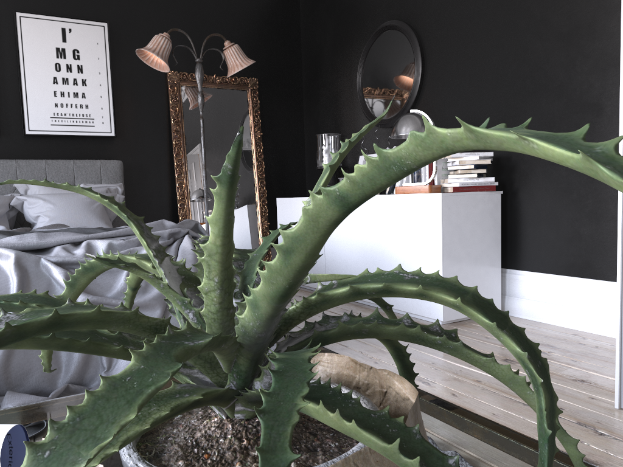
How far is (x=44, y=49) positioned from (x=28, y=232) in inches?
101

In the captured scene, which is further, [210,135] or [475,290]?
[210,135]

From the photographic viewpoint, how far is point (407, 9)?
15.0 feet

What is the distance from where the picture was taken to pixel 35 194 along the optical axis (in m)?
4.45

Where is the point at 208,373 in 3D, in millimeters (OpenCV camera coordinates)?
(-63, 79, 331)

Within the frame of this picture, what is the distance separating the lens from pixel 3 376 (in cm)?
231

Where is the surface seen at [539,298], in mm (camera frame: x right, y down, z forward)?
(1529, 367, 3620)

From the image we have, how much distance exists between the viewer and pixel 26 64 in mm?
4771

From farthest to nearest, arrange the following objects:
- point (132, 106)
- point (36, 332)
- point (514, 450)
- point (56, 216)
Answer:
point (132, 106), point (56, 216), point (514, 450), point (36, 332)

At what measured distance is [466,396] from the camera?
2.35m

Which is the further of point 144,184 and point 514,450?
point 144,184

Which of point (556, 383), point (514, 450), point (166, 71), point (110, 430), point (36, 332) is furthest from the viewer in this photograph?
point (166, 71)

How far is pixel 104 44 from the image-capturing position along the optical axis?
16.7 ft

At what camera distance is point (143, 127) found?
210 inches

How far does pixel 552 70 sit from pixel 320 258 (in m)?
2.38

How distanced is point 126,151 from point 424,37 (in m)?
2.97

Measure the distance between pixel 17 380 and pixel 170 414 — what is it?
2.45 meters

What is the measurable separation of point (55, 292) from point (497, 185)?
9.27ft

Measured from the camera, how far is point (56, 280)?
8.34 ft

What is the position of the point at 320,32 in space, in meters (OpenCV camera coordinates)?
(0.09, -2.27, 5.79)

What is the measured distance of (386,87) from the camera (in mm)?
4840

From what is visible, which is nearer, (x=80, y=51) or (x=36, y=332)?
(x=36, y=332)

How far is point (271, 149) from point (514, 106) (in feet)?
9.80
